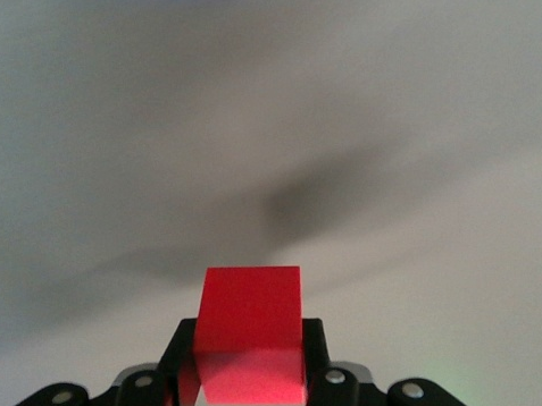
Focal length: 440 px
can see the red cube	yes
